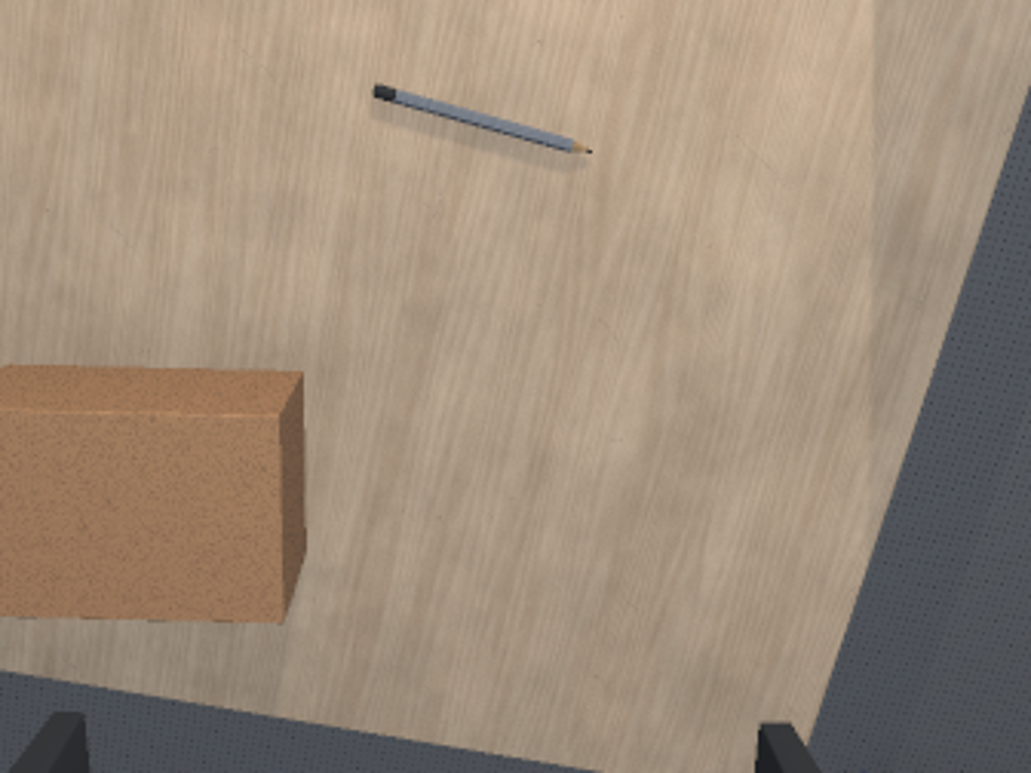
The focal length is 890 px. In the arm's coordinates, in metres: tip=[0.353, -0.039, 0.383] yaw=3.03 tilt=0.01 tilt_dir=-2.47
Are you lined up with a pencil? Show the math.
Pencil: at (477, 118)
Where the gripper would land: (441, 285)
Gap right in the image ≈ 0.020 m
Gap up in the image ≈ 0.094 m
Image right, in the arm's axes = (cos(yaw), sin(yaw)) = (cos(3.03), sin(3.03)) = (-0.994, 0.111)
Image up, in the arm's axes = (-sin(yaw), cos(yaw)) = (-0.111, -0.994)
Move = gap right * image right + gap up * image up = 0.020 * (-0.994, 0.111) + 0.094 * (-0.111, -0.994) = (-0.030, -0.091) m
New position = tip + move = (0.353, -0.039) + (-0.030, -0.091) = (0.323, -0.130) m
Distance to move = sqrt((-0.030)^2 + (-0.091)^2) = 0.096 m
Lined up (within 0.02 m)? 0.096 >= 0.02, so no
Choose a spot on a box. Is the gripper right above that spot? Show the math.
Box: at (127, 492)
Where the gripper would land: (441, 285)
Gap right in the image ≈ -0.161 m
Gap up in the image ≈ -0.092 m
Image right, in the arm's axes = (cos(yaw), sin(yaw)) = (cos(3.03), sin(3.03)) = (-0.994, 0.111)
Image up, in the arm's axes = (-sin(yaw), cos(yaw)) = (-0.111, -0.994)
Move = gap right * image right + gap up * image up = -0.161 * (-0.994, 0.111) + (-0.092) * (-0.111, -0.994) = (0.170, 0.074) m
New position = tip + move = (0.353, -0.039) + (0.170, 0.074) = (0.523, 0.035) m
Distance to move = sqrt(0.170^2 + 0.074^2) = 0.185 m
Lined up (within 0.02 m)? 0.185 >= 0.02, so no
